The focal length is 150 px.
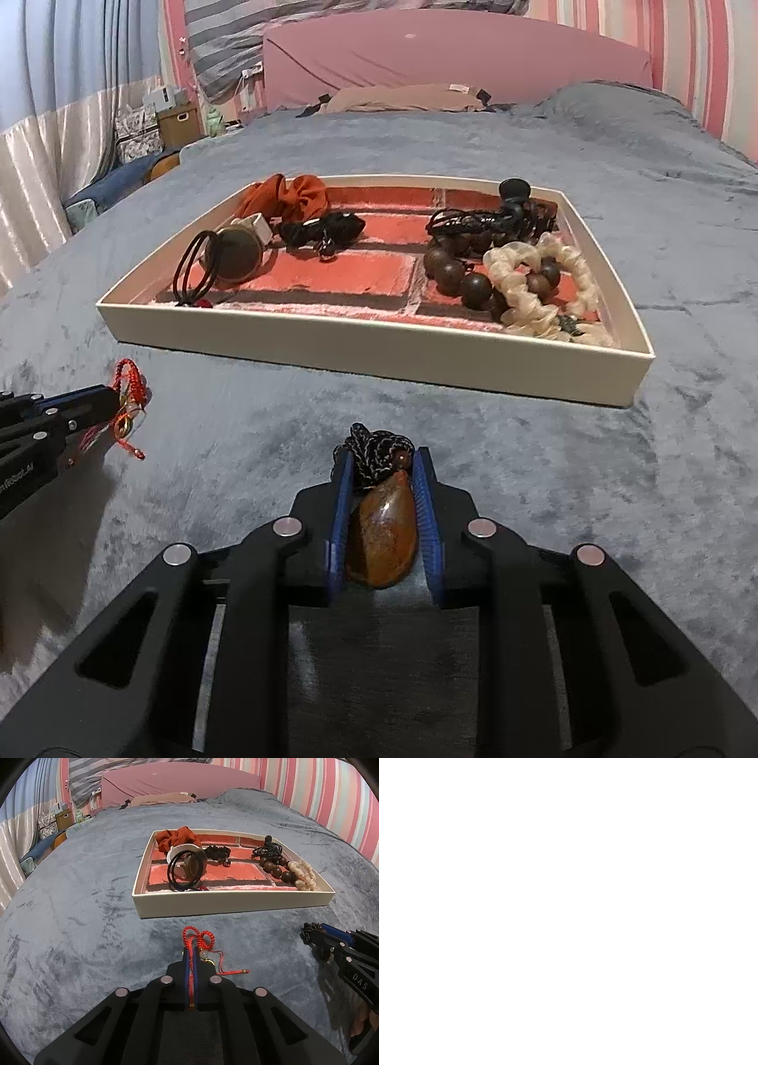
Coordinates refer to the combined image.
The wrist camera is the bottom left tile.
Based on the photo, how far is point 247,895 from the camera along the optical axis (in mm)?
147

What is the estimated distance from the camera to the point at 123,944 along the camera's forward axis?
134 millimetres

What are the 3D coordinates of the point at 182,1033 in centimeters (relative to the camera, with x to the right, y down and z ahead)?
(-0.6, 9.1, 8.2)

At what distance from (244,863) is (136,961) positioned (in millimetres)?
245

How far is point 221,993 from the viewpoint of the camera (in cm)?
6.7

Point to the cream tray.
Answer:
[232,902]

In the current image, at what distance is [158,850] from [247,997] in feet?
0.966

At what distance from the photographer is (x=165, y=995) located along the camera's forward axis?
0.227 ft

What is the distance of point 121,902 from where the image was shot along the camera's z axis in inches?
6.83

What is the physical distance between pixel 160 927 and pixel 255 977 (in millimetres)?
106

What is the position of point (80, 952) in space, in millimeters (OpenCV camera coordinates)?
(-119, 43, 121)

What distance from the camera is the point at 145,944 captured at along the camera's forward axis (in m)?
0.136

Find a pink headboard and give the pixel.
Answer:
(180, 781)

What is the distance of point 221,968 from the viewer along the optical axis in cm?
12.1

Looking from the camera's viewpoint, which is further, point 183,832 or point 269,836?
point 269,836

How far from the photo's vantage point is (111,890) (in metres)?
0.190

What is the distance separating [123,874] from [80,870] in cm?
12.4

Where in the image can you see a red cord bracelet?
(201, 937)

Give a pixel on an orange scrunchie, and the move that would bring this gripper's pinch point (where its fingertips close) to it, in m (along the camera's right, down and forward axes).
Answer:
(176, 838), offset (-0.024, -0.166, 0.102)

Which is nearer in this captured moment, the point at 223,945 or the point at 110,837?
the point at 223,945

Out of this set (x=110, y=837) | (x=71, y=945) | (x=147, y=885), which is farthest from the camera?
(x=110, y=837)
